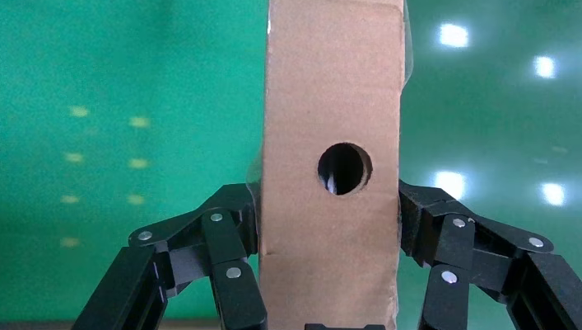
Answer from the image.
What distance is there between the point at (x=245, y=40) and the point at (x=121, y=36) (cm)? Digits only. 18.8
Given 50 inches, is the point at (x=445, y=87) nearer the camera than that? Yes.
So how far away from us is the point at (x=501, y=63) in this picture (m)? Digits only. 0.759
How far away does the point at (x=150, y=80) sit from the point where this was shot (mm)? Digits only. 548
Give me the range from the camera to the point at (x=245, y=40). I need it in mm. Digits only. 599
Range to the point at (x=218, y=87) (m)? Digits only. 0.576
